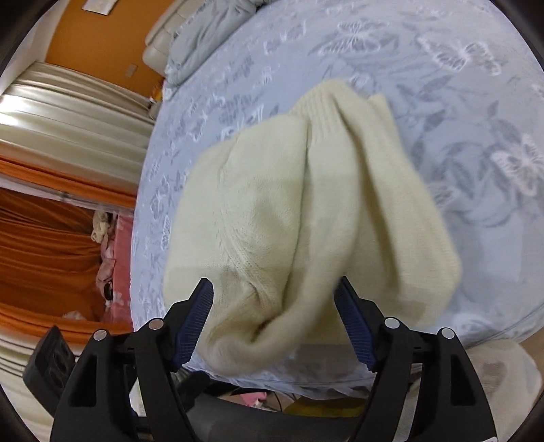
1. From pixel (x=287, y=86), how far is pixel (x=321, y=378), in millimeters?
As the crow flies, pixel (x=287, y=86) to pixel (x=321, y=378) is 377 millimeters.
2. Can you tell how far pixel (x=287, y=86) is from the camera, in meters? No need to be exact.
Pixel (x=287, y=86) lies at roughly 0.27 meters from the camera.
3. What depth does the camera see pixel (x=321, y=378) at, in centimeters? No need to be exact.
In camera coordinates, pixel (x=321, y=378) has a depth of 16 centimeters.
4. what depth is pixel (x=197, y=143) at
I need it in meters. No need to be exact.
The estimated depth of pixel (x=197, y=143) from the camera is 0.43 meters.
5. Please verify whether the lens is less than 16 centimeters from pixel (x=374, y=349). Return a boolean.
true
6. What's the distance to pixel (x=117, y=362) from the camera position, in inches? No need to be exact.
Pixel (x=117, y=362) sits 2 inches from the camera.
